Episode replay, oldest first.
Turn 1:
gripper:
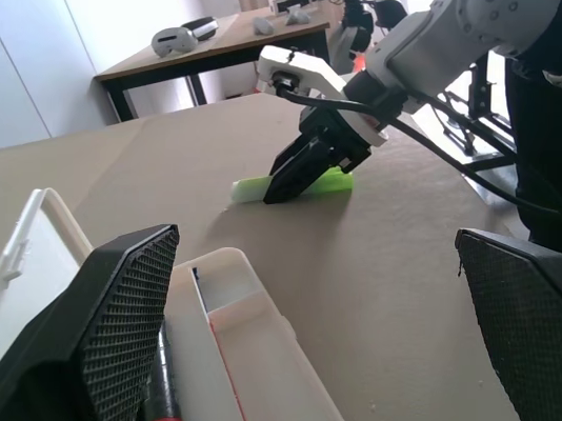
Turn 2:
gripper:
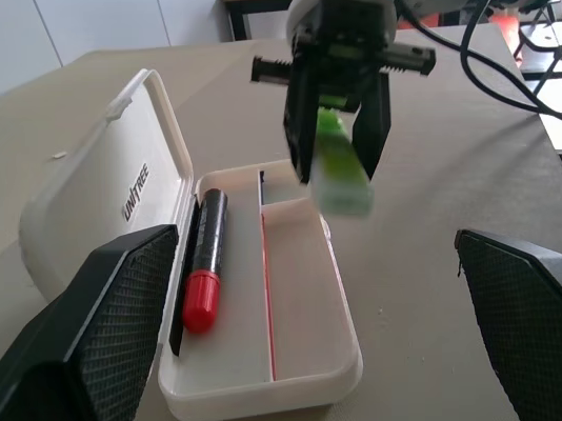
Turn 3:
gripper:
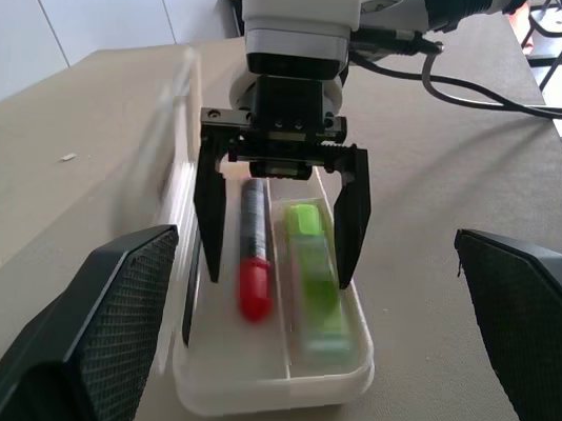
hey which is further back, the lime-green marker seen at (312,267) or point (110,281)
the lime-green marker seen at (312,267)

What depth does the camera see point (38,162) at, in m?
approximately 0.423 m

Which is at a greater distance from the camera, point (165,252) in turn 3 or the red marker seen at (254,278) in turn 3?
the red marker seen at (254,278) in turn 3

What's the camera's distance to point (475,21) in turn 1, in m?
approximately 0.263 m

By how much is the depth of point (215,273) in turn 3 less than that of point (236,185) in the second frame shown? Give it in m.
0.107 m

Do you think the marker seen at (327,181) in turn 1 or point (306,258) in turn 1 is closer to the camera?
point (306,258) in turn 1

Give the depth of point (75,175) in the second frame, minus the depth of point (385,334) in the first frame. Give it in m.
-0.050 m

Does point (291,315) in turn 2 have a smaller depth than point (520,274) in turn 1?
no

